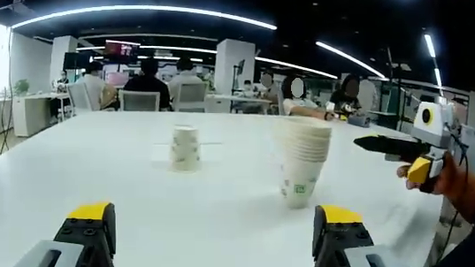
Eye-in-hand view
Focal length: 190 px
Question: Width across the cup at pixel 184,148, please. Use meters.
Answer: 0.055

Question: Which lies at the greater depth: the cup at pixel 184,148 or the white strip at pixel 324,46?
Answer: white strip

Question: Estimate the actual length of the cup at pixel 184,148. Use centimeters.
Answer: 8.8

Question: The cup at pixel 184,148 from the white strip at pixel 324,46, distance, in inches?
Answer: 216.3

